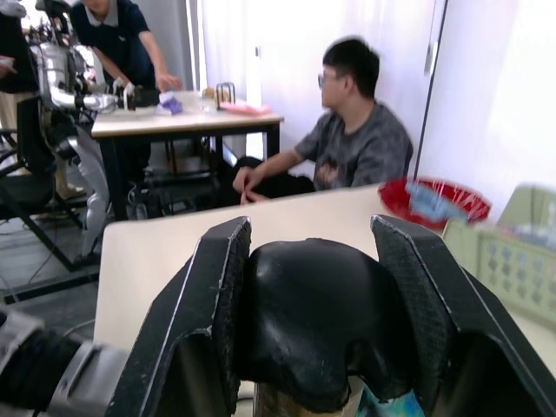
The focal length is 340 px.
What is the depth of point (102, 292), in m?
0.530
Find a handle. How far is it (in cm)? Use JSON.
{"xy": [316, 316], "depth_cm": 6.7}
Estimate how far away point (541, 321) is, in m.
0.445
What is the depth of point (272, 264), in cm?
7.9
